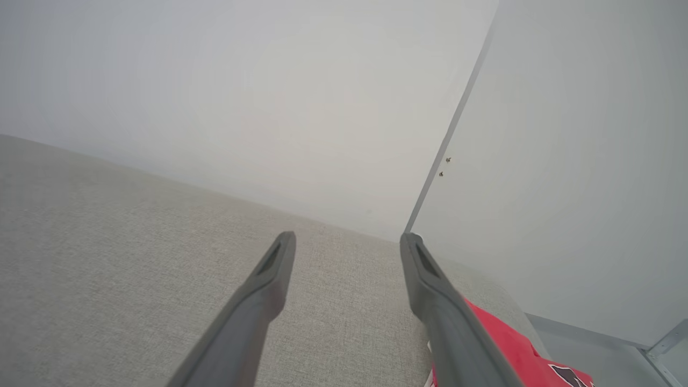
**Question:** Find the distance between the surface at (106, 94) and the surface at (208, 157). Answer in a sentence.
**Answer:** The distance separating the surface at (106, 94) and the surface at (208, 157) is roughly 10.7 inches.

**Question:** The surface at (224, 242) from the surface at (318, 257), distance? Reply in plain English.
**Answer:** Straight-line distance, the surface at (224, 242) to the surface at (318, 257): 4.7 inches.

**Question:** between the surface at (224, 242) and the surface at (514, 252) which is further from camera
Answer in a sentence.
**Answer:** In terms of distance to the camera, between the surface at (224, 242) and the surface at (514, 252) the larger belongs to the surface at (514, 252).

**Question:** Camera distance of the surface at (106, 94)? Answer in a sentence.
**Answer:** The camera is separated from the surface at (106, 94) by 23.6 inches.

